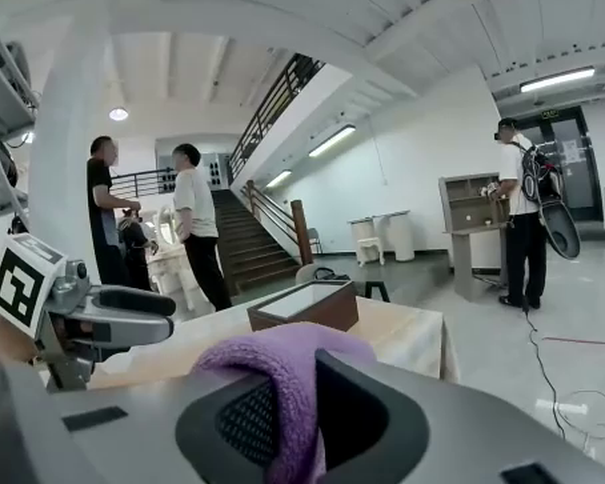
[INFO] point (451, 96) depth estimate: 203 cm
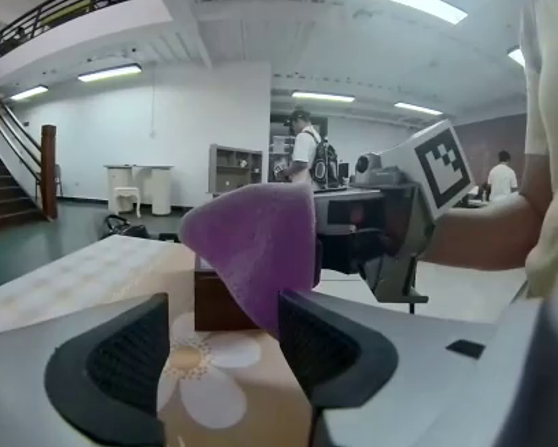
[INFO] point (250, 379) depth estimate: 21 cm
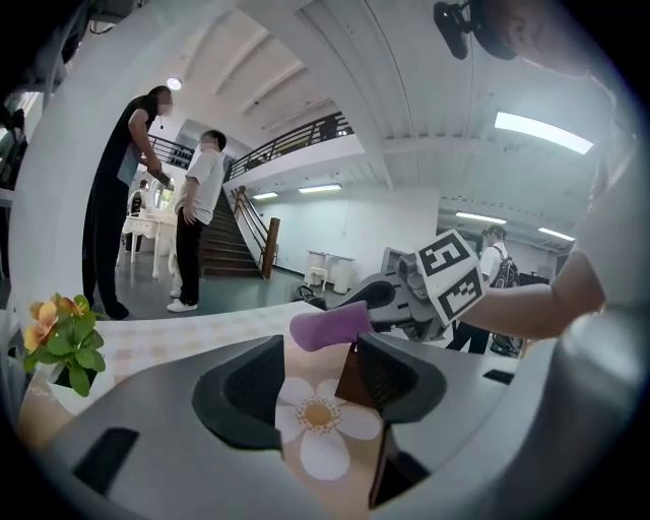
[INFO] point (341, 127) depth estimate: 261 cm
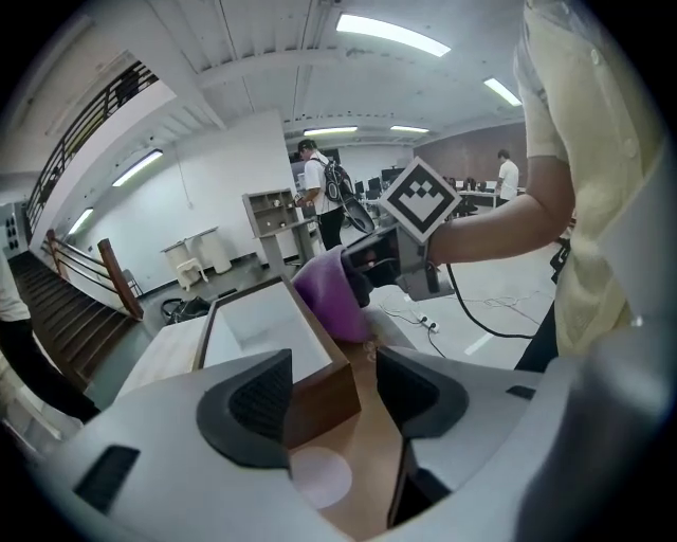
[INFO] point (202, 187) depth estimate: 210 cm
